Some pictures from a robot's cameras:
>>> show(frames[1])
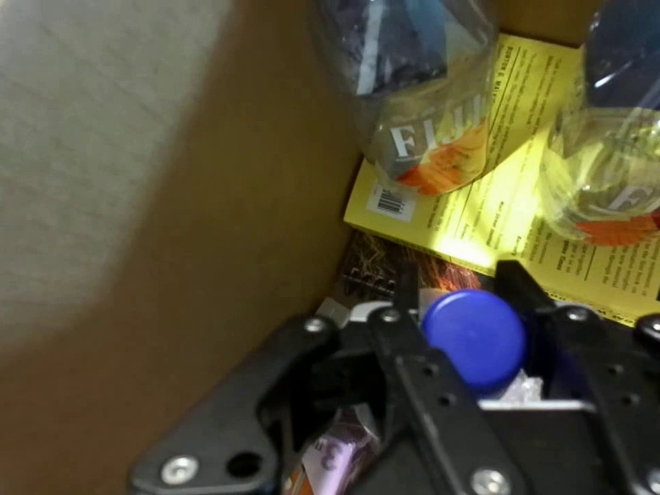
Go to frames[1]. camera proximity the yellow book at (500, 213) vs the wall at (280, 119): the wall
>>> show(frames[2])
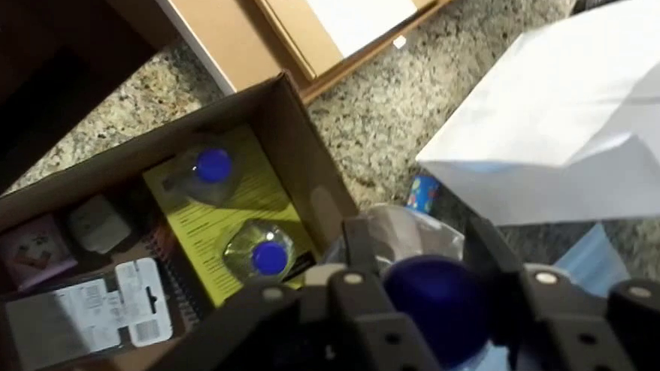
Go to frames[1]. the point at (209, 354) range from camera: 227 millimeters
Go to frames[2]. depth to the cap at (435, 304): 138 millimeters
